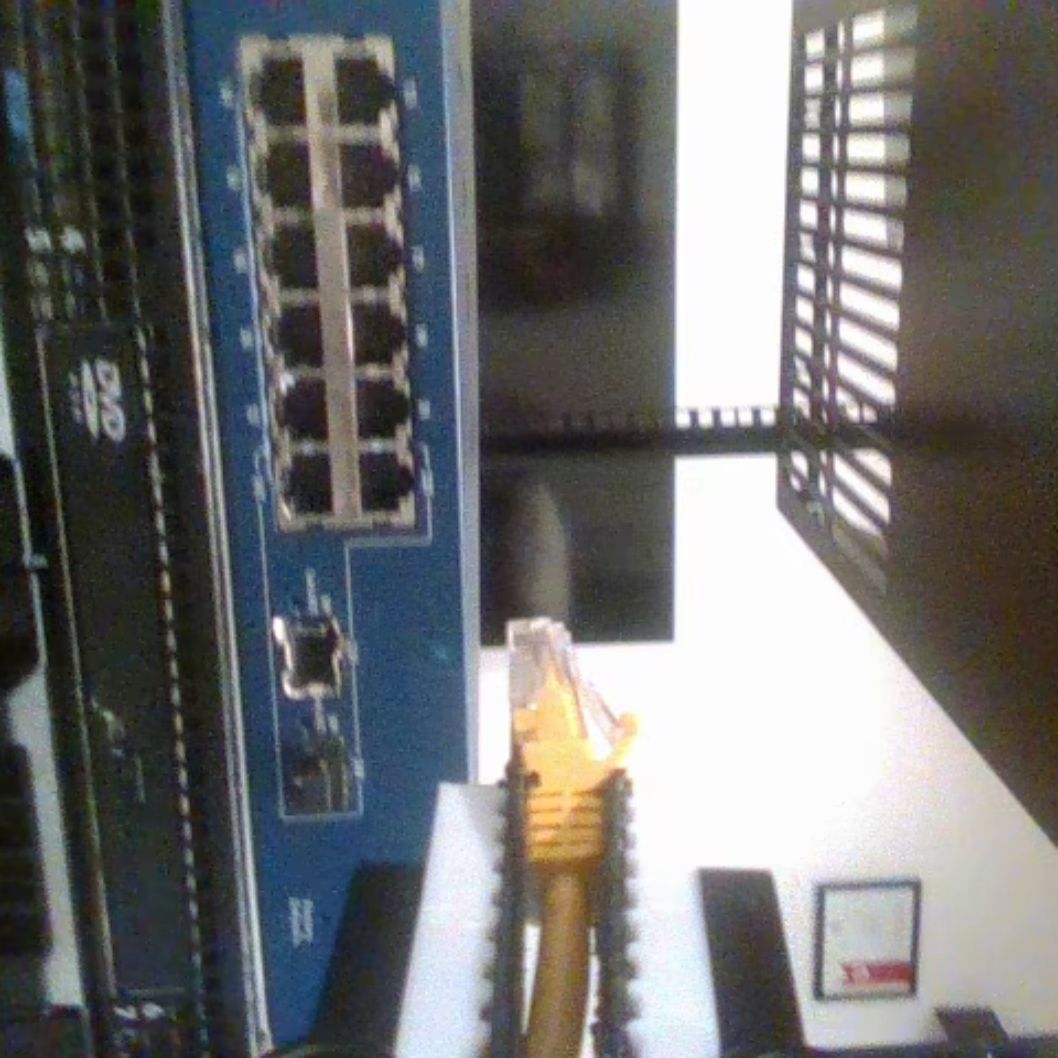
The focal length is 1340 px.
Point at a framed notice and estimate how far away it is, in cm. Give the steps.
Position in the image: (867, 920)
Endpoints: (816, 940), (918, 940)
Span in pixels = 918 − 816 = 102 px
True span ≈ 25.7 cm
Distance = focal length × true span / span in pixels = 1340 × 25.7 / 102 = 337.6 cm
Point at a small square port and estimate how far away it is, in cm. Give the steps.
Position in the image: (285, 166)
Endpoints: (287, 144), (287, 206)
Span in pixels = 206 − 144 = 62 px
True span ≈ 1.0 cm
Distance = focal length × true span / span in pixels = 1340 × 1.0 / 62 = 21.6 cm
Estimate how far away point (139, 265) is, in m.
0.226
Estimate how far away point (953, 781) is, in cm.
315.8
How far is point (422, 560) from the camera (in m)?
0.255
